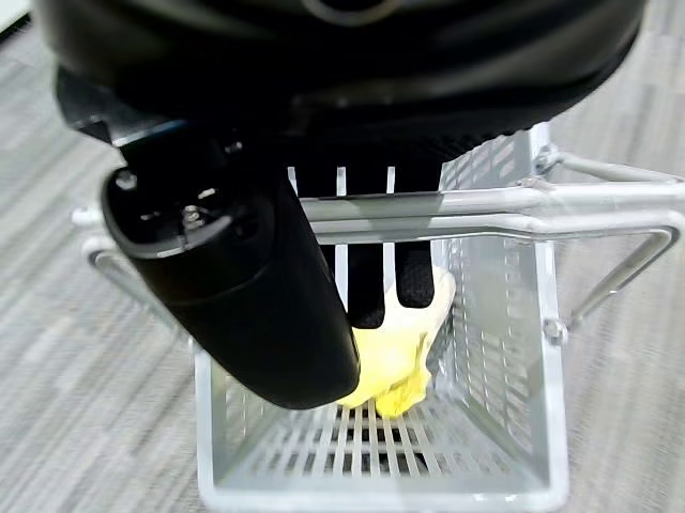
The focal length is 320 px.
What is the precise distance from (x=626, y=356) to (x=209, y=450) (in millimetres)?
668

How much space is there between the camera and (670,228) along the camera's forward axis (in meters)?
0.140

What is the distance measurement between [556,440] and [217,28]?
31.2 cm

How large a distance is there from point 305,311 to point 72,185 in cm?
115.2

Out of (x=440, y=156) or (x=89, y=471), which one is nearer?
(x=440, y=156)

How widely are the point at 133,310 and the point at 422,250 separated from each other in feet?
2.541

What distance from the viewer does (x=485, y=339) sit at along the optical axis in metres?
0.345

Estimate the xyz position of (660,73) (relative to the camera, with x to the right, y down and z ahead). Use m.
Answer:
(0.856, -0.520, 0.846)

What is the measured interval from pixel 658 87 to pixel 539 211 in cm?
112.6

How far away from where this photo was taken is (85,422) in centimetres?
61.6

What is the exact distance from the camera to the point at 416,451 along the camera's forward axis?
0.326 meters

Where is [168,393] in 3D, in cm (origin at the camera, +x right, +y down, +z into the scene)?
(-33.3, 24.5, 62.1)

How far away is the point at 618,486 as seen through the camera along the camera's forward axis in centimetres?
47.7

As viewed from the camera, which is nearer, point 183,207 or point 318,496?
point 183,207

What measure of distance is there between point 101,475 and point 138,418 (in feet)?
0.343

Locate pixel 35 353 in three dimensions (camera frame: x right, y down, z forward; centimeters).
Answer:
(-66.2, 18.8, 69.3)

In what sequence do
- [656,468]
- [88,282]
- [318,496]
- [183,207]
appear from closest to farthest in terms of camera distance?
[183,207]
[318,496]
[656,468]
[88,282]

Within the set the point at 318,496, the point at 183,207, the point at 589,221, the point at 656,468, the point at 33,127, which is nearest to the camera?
the point at 183,207

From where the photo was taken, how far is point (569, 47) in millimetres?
43

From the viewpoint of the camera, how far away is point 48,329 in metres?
0.714

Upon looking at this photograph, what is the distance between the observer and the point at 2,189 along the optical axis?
3.069ft

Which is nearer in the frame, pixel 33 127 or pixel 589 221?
pixel 589 221

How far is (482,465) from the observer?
292 millimetres
